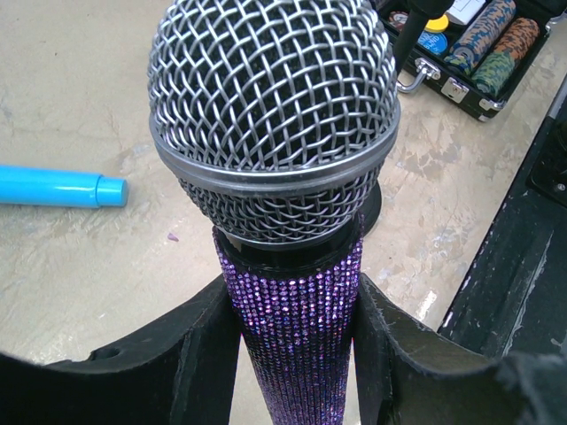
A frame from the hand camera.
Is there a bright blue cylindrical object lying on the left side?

Yes, a bright blue cylindrical object is lying on the left.

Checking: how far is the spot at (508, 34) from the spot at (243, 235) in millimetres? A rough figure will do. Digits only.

571

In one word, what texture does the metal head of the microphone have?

Mesh

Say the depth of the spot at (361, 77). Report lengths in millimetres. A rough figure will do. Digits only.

65

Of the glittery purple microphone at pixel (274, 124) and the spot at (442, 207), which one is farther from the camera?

spot at (442, 207)

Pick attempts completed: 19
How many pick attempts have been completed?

19 pick attempts have been completed.

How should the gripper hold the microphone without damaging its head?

Grip it gently around the handle and avoid squeezing the metal mesh head.

